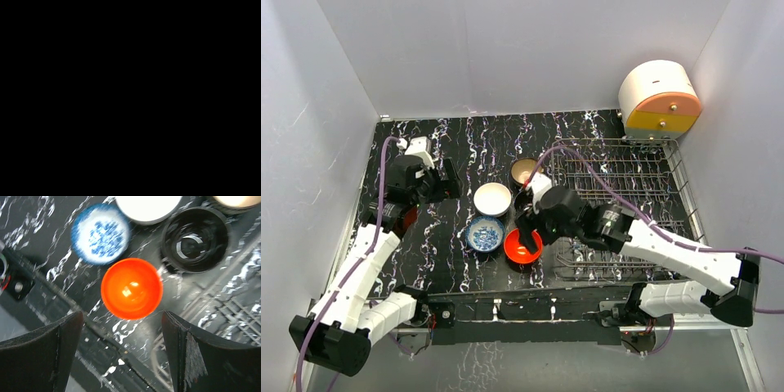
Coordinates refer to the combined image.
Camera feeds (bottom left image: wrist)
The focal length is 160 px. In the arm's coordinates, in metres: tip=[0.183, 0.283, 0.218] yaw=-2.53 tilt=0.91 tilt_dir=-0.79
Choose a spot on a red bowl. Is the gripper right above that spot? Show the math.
Red bowl: at (131, 288)
Spot straight below the gripper: (142, 304)
Error right in the picture: about -0.024 m
Error up in the picture: about 0.032 m
Picture right, in the arm's axes = (cos(yaw), sin(yaw)) = (cos(-2.53), sin(-2.53)) = (-0.819, -0.574)
Picture up, in the arm's axes = (-sin(yaw), cos(yaw)) = (0.574, -0.819)
Move = error right * picture right + error up * picture up = -0.024 * (-0.819, -0.574) + 0.032 * (0.574, -0.819) = (0.038, -0.012) m
Goal = tip + move = (0.183, 0.283) + (0.038, -0.012) = (0.221, 0.271) m
Length of the move = sqrt(0.038^2 + (-0.012)^2) = 0.040 m
Lined up (within 0.02 m)? 0.040 >= 0.02, so no
